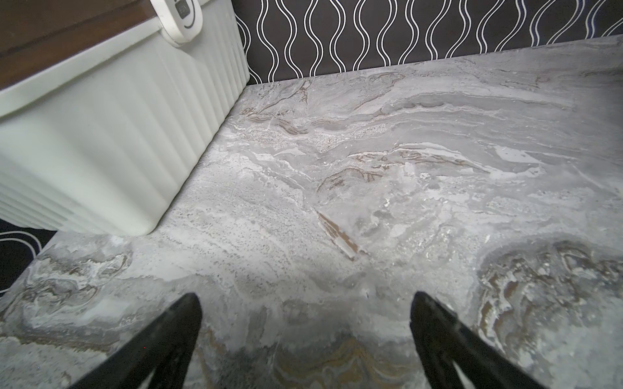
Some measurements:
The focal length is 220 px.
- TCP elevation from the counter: 5.9 cm
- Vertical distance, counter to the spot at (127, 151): 7.1 cm
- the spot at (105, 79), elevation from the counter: 11.6 cm
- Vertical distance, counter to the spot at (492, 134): 0.0 cm
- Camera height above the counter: 16.2 cm
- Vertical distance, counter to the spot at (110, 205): 4.6 cm
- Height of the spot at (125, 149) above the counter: 7.3 cm
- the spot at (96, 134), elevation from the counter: 9.3 cm
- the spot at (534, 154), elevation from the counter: 0.0 cm
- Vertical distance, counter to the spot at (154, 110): 8.0 cm
